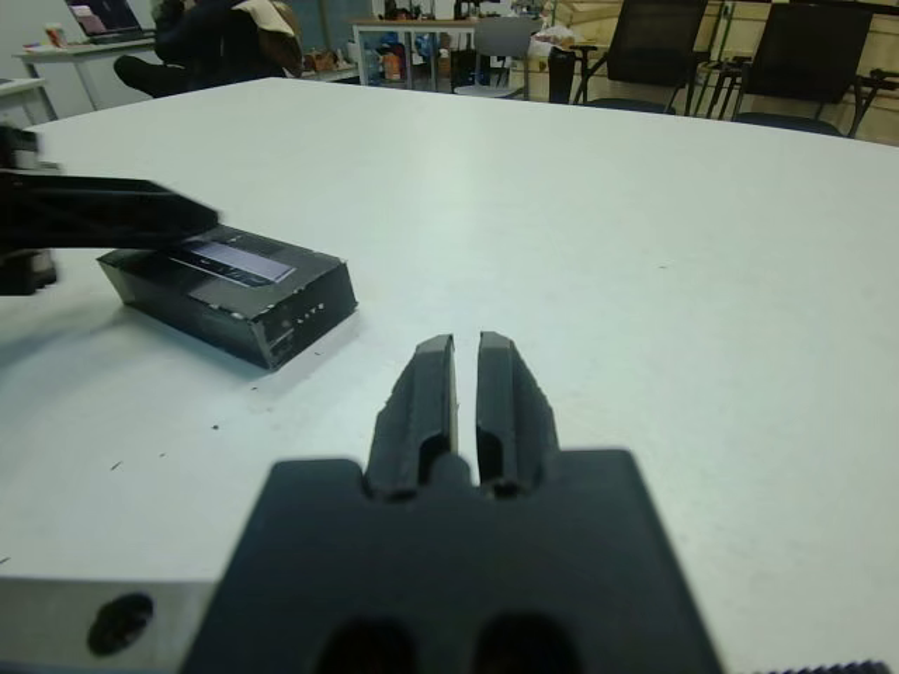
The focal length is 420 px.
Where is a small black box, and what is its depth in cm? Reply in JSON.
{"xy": [257, 295], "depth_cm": 17.0}
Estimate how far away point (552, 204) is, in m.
0.308
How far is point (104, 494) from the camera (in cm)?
13.0
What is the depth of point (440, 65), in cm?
340.8
